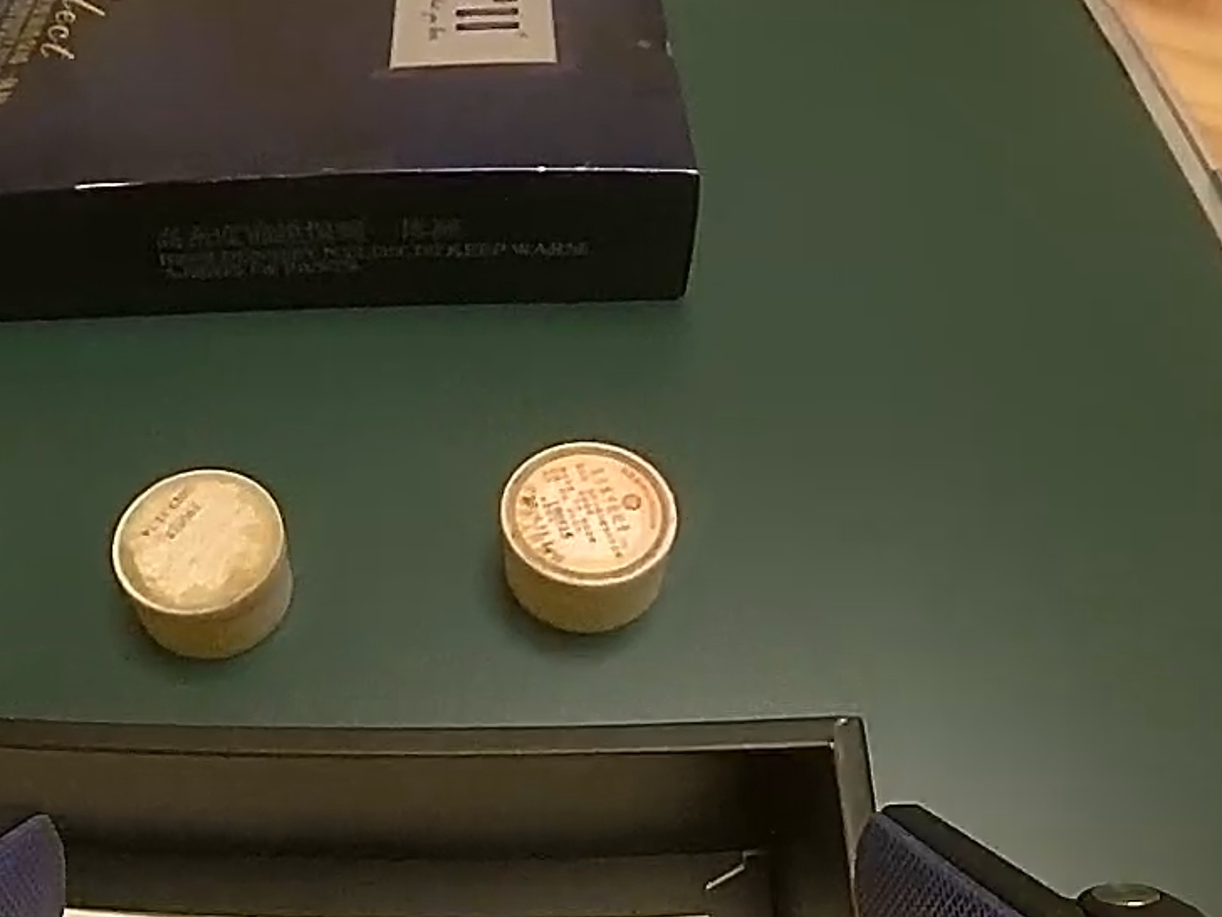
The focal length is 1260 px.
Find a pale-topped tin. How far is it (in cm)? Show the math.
Location: (203, 563)
Endpoints: (186, 473), (217, 660)
Apparent size = sqrt((217 - 186)^2 + (660 - 473)^2) = 190 px
Physical size: about 4.7 cm
Distance = focal length * physical size / apparent size = 1260 * 4.7 / 190 = 31.2 cm
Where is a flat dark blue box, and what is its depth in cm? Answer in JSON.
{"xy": [255, 111], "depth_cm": 35.4}
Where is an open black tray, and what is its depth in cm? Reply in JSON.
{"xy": [289, 763], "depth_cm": 23.5}
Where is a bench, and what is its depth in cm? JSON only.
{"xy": [940, 439], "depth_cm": 34.1}
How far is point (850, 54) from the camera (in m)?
0.45
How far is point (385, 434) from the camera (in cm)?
34.6
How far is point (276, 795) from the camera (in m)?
0.25
